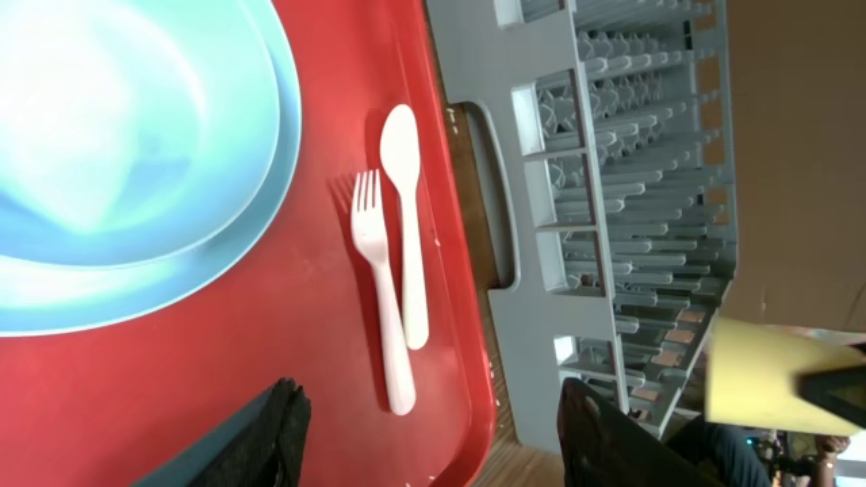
1. Is the red tray at column 118, row 391 found on the right side of the jaws from the camera's view? Yes or no?
No
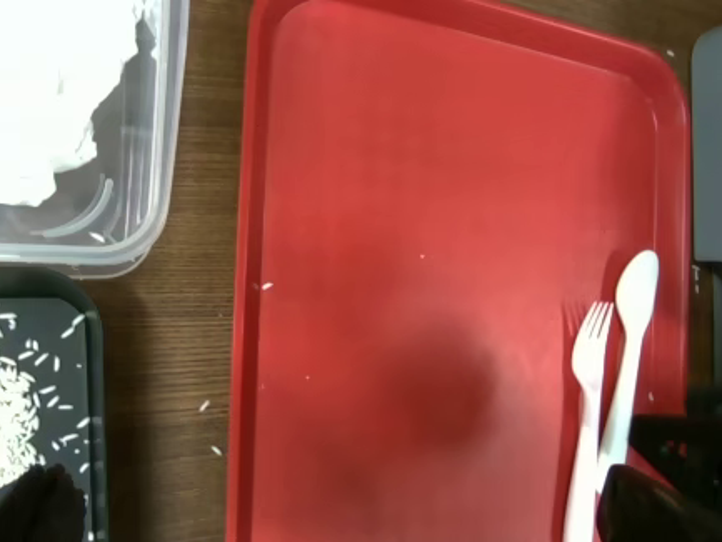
2. Is the red tray at column 464, row 180 found on the right side of the jaws from the camera's view? Yes or no?
Yes
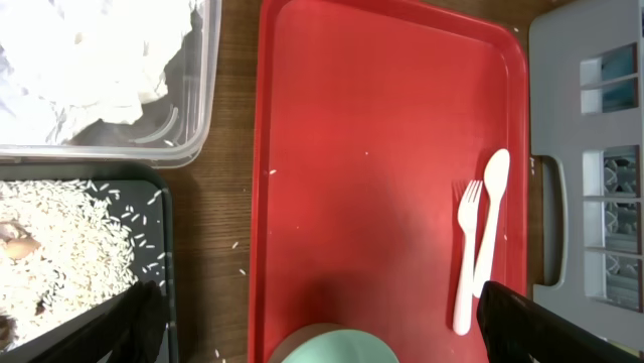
3. Is the red tray at column 392, row 77 found on the right side of the jaws from the camera's view? Yes or no?
Yes
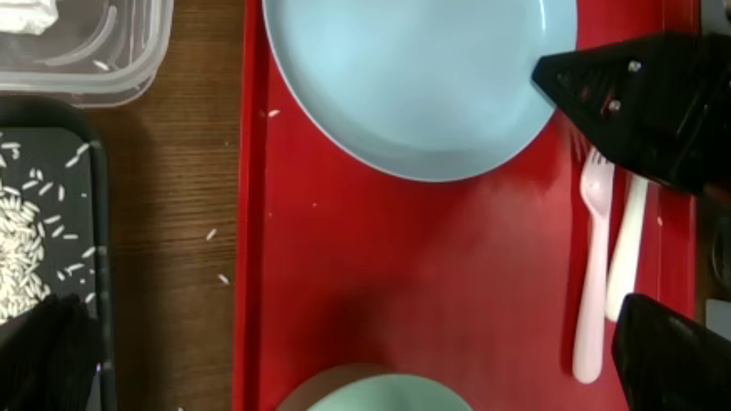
4. Is the plate at column 419, row 5 found on the right side of the jaws from the camera's view? Yes or no?
Yes
